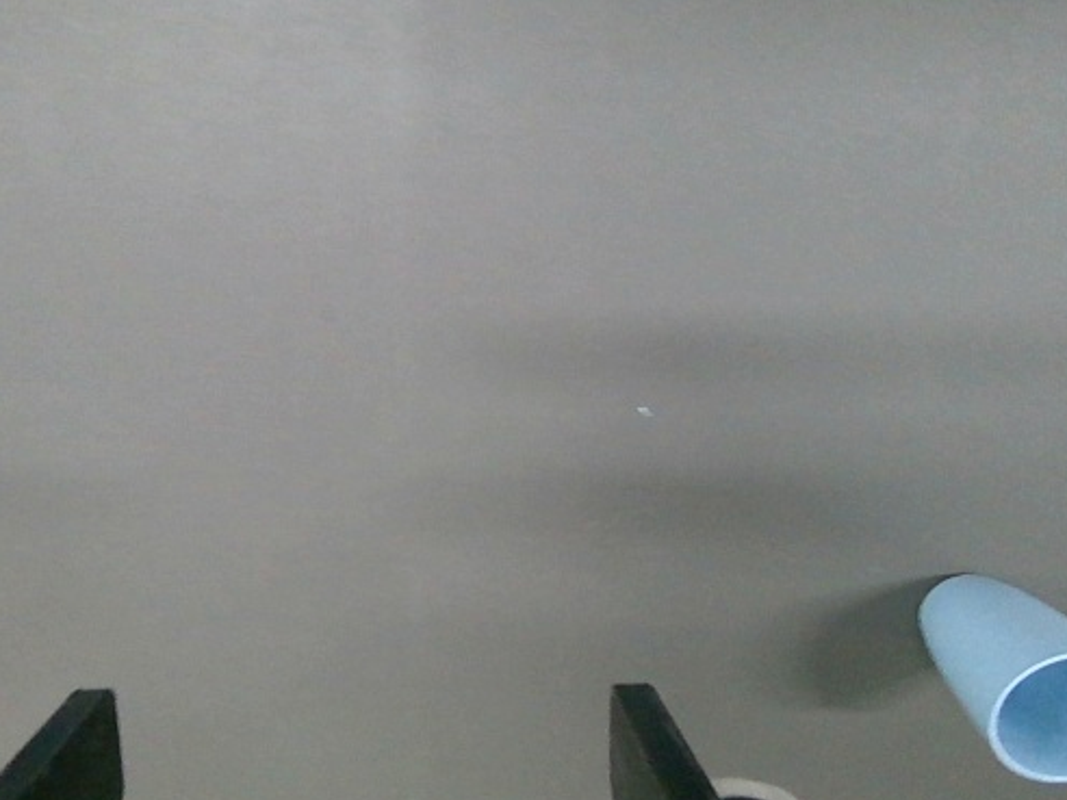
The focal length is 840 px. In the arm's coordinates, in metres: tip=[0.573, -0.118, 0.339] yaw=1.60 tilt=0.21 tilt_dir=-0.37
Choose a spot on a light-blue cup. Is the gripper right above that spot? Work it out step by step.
Light-blue cup: pixel (1024, 668)
Where the gripper would land: (451, 365)
Offset right in the image ≈ 0.300 m
Offset up in the image ≈ -0.143 m
Image right, in the arm's axes = (cos(yaw), sin(yaw)) = (cos(1.60), sin(1.60)) = (-0.029, 1.000)
Image up, in the arm's axes = (-sin(yaw), cos(yaw)) = (-1.000, -0.029)
Move = offset right × image right + offset up × image up = 0.300 × (-0.029, 1.000) + (-0.143) × (-1.000, -0.029) = (0.134, 0.304) m
Goal = tip + move = (0.573, -0.118) + (0.134, 0.304) = (0.707, 0.186) m
Length of the move = √(0.134² + 0.304²) = 0.332 m
Lined up (within 0.02 m)? 0.332 ≥ 0.02, so no
